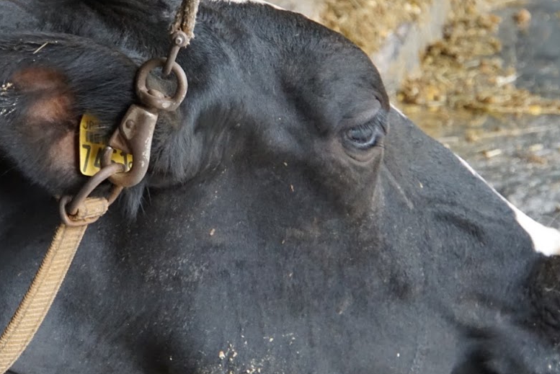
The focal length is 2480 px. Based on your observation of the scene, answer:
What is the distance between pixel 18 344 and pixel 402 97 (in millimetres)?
5828

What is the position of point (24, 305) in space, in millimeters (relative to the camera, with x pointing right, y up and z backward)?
(-437, -203, -4235)

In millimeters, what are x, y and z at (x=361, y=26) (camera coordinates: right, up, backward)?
(325, 641, -9922)

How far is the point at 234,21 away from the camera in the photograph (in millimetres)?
4539

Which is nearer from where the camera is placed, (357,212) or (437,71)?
(357,212)

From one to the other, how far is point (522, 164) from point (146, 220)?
4.17 metres

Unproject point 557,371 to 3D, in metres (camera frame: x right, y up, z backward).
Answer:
(0.62, -0.41, -5.55)

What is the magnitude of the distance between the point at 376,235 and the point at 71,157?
1154 millimetres

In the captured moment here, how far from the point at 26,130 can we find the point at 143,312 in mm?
776

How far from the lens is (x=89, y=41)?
3.99m

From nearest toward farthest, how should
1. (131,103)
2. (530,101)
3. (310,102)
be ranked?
(131,103) → (310,102) → (530,101)

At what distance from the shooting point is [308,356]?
4.92 metres

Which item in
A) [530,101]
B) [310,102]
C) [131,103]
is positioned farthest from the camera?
[530,101]

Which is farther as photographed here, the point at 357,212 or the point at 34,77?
the point at 357,212

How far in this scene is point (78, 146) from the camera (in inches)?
154

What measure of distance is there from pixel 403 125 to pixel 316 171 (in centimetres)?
76

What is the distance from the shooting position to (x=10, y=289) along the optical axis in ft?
14.3

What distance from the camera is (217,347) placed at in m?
4.68

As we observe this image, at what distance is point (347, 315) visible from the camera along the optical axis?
496cm

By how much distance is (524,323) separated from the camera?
17.8 feet

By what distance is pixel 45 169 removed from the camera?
3897 mm

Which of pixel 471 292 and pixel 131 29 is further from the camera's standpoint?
pixel 471 292

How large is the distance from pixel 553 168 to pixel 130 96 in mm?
4639
